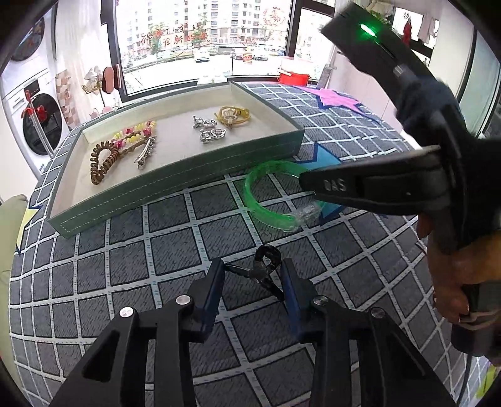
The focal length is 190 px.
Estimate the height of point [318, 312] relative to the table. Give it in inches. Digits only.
2.3
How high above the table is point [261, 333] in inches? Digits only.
0.0
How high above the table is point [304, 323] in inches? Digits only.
2.3
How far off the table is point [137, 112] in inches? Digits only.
0.7
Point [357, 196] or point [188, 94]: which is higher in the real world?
point [357, 196]
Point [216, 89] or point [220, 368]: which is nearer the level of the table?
point [220, 368]
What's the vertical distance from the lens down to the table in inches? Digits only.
5.3
